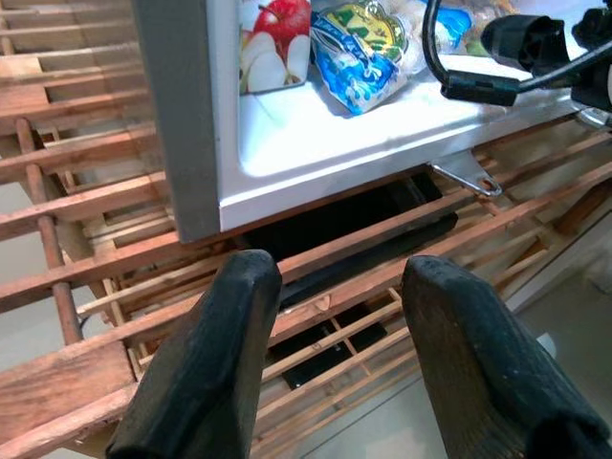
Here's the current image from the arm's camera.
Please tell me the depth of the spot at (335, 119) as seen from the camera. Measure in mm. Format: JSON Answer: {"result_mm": 244}
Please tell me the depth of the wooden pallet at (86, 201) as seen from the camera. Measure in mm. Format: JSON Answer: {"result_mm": 220}
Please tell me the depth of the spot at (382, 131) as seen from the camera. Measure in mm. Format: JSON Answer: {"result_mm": 246}
